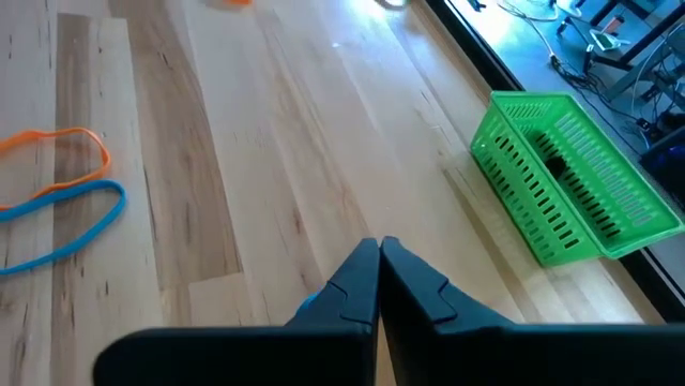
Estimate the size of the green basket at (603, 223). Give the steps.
True size: about 14.2 cm
Opposite edges: (490, 105), (623, 255)
Apparent size = sqrt((623 - 490)^2 + (255 - 105)^2) = 200 px
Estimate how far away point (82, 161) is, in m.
0.202
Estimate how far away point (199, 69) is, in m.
0.272
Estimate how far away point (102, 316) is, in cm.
16.5
